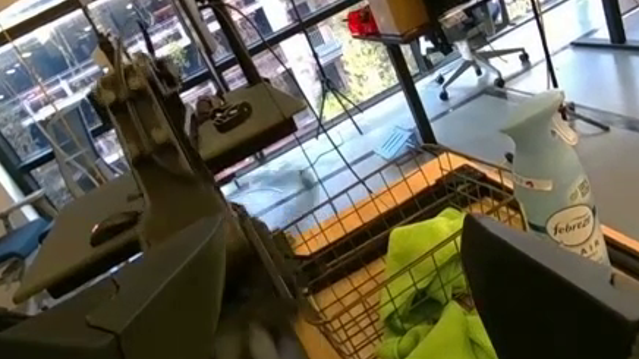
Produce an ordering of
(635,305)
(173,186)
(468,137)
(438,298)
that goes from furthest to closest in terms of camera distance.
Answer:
(468,137), (438,298), (173,186), (635,305)

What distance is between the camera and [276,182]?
3458 millimetres

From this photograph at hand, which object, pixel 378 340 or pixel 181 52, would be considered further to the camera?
pixel 181 52

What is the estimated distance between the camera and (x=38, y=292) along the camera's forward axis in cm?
104.5

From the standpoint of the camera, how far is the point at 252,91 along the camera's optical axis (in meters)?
1.379

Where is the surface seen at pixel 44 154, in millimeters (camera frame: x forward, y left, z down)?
(3471, 2059, -187)

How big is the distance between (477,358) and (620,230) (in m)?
1.584

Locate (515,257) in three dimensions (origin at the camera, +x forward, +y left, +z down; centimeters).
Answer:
(8.6, -3.4, 1.4)

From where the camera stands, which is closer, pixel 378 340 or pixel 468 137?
pixel 378 340

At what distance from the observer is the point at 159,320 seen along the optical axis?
0.225 ft

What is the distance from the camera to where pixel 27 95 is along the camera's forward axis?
3317 mm

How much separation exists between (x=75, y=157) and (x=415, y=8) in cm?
225.8

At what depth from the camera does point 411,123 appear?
10.642 ft

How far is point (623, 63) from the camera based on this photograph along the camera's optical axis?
9.255 ft

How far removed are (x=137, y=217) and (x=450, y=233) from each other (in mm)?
812

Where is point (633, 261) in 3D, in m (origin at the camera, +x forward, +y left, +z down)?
(0.505, -0.326, 0.085)

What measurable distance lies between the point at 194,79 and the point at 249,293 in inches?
136.53

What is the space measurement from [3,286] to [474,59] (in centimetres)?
344.3

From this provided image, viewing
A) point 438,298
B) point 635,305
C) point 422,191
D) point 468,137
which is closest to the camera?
point 635,305

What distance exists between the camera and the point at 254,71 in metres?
1.488

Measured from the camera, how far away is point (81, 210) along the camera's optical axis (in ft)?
4.613

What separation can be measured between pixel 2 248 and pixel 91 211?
209.9 centimetres

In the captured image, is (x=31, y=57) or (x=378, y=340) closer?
(x=378, y=340)
